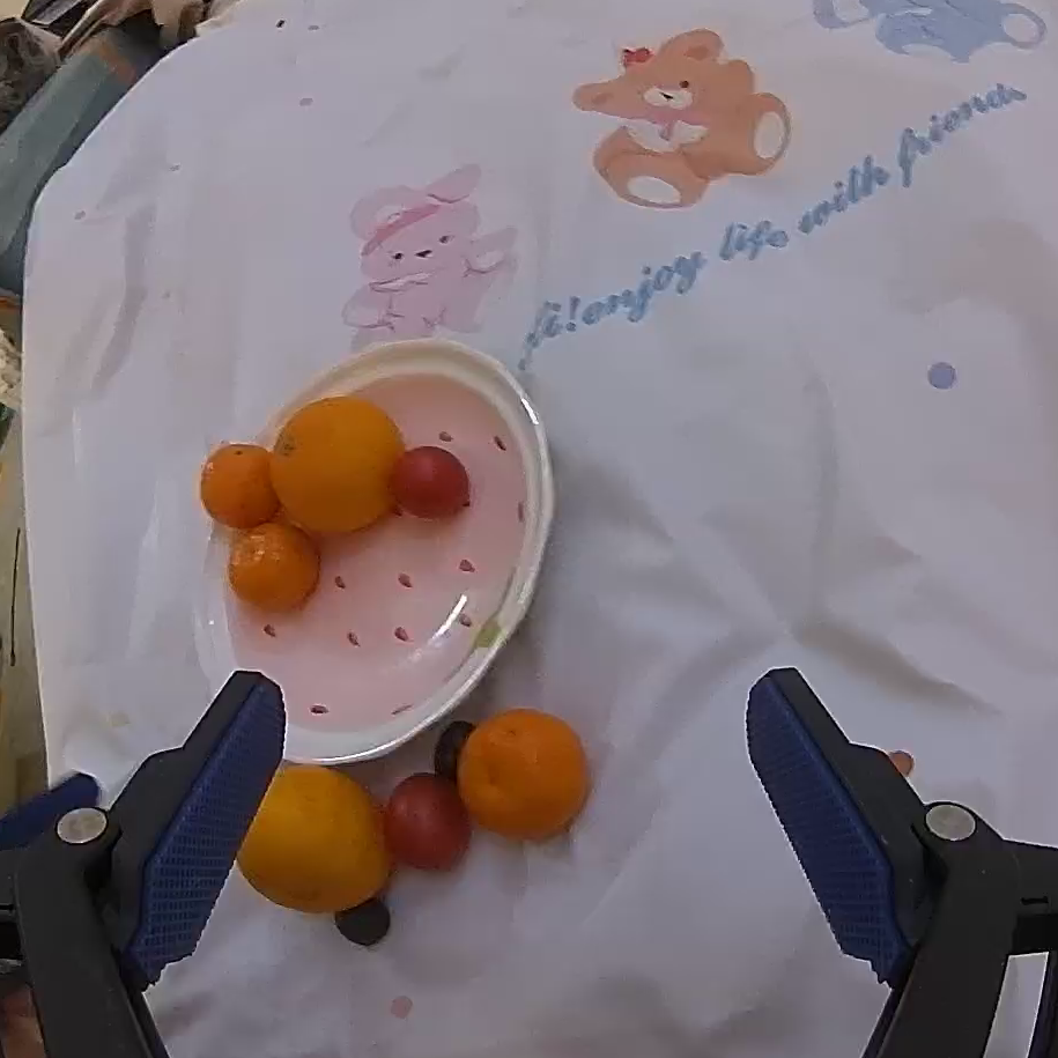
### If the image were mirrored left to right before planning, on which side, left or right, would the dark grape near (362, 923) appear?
right

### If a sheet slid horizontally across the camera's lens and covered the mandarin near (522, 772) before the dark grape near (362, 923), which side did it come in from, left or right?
right

